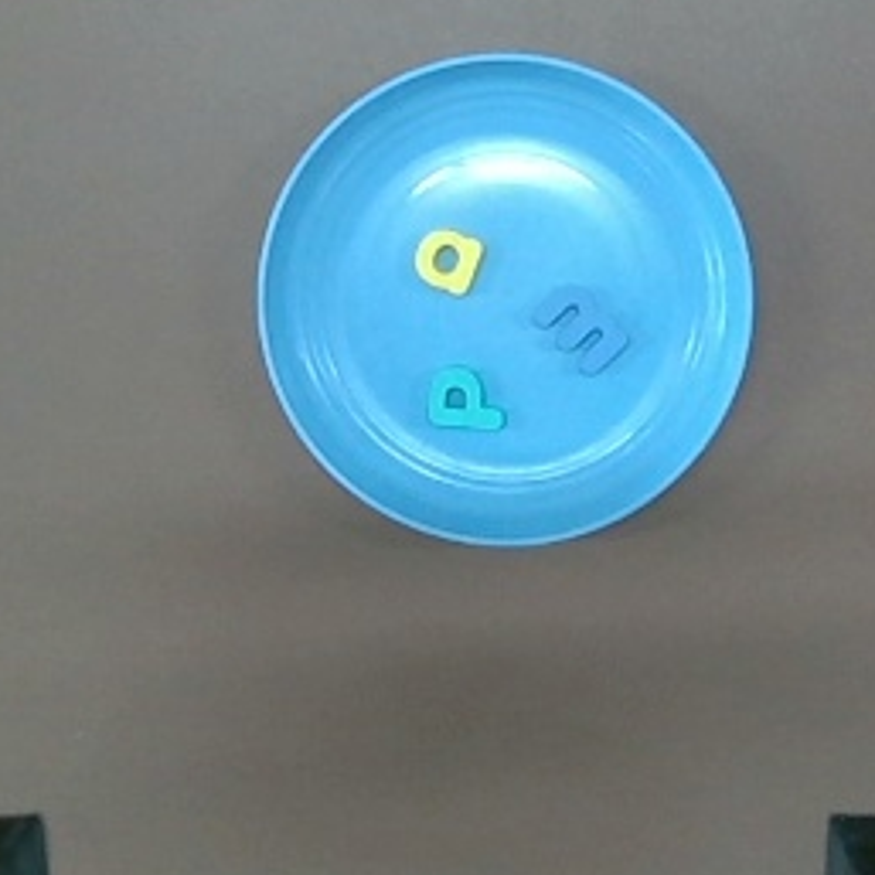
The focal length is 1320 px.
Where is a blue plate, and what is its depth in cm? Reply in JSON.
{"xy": [502, 277], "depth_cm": 54.8}
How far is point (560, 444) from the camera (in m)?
0.553
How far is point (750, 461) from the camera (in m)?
0.560
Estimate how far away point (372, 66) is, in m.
0.546
